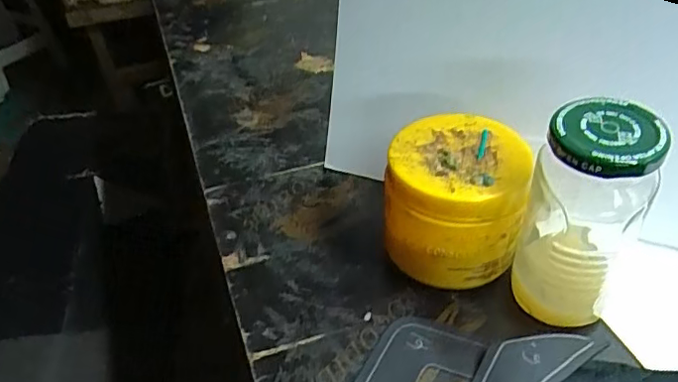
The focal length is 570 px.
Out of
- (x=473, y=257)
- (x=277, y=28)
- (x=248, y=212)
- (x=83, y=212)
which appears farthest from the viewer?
(x=83, y=212)

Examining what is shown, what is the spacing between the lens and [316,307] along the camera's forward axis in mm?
394

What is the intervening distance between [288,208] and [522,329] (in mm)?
208

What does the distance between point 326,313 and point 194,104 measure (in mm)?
350

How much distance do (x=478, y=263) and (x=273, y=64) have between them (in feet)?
1.30

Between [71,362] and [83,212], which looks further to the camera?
[83,212]

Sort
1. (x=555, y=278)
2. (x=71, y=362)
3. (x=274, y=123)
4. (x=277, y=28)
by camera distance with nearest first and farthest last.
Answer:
1. (x=555, y=278)
2. (x=274, y=123)
3. (x=71, y=362)
4. (x=277, y=28)

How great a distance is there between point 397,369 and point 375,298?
0.184 ft

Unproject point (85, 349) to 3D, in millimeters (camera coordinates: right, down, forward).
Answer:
(-289, 181, 650)

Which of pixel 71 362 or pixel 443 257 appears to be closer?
pixel 443 257

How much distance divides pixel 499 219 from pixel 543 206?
2.9 cm

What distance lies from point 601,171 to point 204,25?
62.1 centimetres

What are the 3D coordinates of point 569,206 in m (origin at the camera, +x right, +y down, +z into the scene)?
(0.143, 0.010, 0.356)

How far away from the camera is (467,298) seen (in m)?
0.39

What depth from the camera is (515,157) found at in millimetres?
354

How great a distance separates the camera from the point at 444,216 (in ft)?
1.13

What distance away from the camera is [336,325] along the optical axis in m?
0.38

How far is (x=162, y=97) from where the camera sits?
5.794 feet

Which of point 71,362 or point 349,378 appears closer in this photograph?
point 349,378

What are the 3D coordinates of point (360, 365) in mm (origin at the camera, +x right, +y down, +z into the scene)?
(13, 109, 358)

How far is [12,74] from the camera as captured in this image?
8.181 feet

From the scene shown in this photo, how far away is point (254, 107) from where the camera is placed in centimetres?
60.1

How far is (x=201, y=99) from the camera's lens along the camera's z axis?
0.65m
